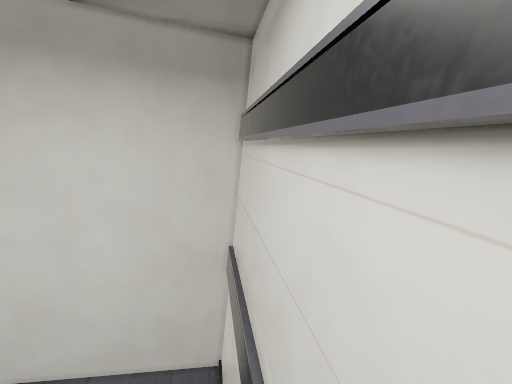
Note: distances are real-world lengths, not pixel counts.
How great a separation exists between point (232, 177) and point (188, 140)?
392 mm

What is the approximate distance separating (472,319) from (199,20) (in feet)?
5.526

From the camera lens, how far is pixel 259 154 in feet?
3.523

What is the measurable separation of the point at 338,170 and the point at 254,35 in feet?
4.652

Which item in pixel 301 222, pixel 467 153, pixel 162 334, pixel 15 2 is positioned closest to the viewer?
pixel 467 153

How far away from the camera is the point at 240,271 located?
4.454 feet

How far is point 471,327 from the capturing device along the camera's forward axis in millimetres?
197

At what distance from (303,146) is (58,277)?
6.283 ft

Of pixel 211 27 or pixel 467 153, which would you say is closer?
pixel 467 153

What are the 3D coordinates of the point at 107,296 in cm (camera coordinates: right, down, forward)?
(-107.7, 75.8, 167.4)

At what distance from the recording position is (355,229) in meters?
0.357

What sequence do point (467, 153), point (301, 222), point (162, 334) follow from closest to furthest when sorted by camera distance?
point (467, 153) → point (301, 222) → point (162, 334)

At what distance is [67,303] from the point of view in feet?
5.345

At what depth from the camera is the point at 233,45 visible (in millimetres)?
1501

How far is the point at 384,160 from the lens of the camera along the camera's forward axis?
0.308 meters

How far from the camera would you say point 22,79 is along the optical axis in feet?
4.350

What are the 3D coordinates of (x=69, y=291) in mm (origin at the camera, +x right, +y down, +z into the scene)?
(-1305, 696, 1615)

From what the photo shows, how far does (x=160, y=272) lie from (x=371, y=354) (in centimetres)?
169.4

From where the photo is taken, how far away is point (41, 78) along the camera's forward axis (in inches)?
52.83

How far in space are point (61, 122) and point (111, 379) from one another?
1900 mm

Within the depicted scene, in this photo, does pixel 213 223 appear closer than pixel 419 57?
No

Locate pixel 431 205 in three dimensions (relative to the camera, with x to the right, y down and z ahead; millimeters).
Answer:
(182, 14, 240)

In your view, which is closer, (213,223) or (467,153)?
(467,153)
